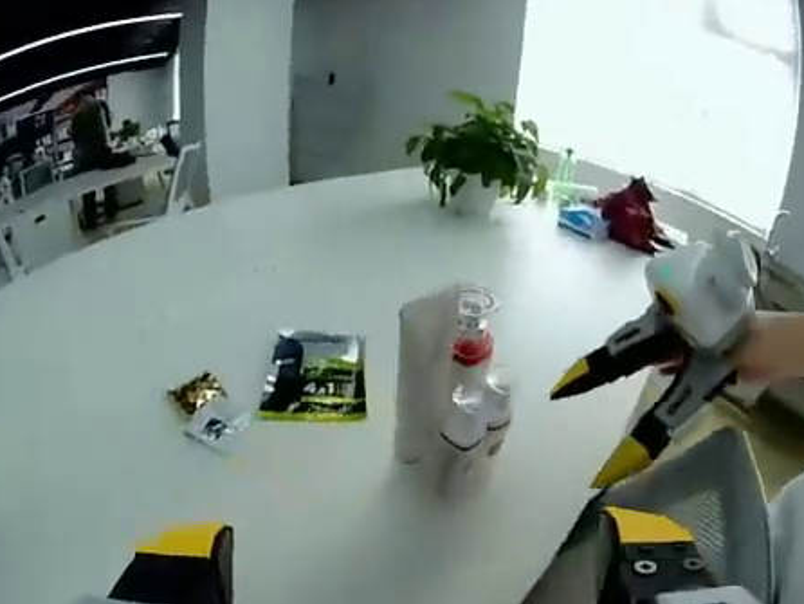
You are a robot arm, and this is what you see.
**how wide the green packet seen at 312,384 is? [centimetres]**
11.6

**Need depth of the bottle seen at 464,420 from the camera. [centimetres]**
26.2

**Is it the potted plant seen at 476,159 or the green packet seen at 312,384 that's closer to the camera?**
green packet

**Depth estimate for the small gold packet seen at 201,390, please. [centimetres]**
40.7

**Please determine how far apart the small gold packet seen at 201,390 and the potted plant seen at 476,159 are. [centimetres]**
84.2

